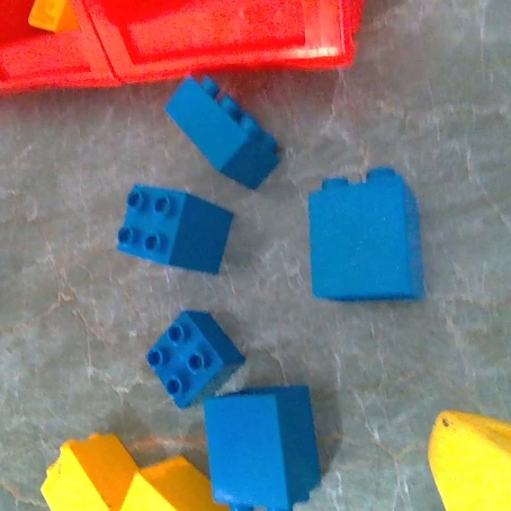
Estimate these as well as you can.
Query: Panning which way, left or right, would be sensible if you want the tall blue brick located at x=172, y=227 centred in the shot?
Result: Left
Query: Sorting detections by x descending, would the small yellow brick located at x=170, y=505 come before or after an object sitting exactly at the image centre?
Result: After
Query: If the image is revealed gradually from the bottom up, which of the tall blue brick located at x=172, y=227 or the small yellow brick located at x=170, y=505 appears first?
Result: The small yellow brick
